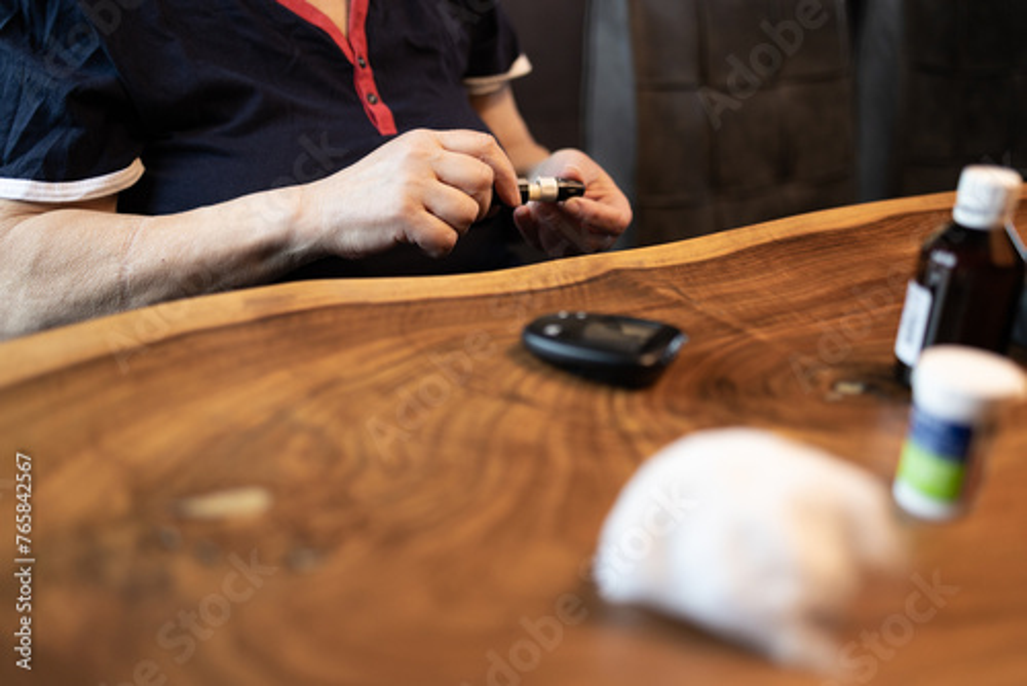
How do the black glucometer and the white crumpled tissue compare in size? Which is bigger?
the white crumpled tissue
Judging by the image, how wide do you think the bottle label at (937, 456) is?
40 millimetres
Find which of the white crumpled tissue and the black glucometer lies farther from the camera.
the black glucometer
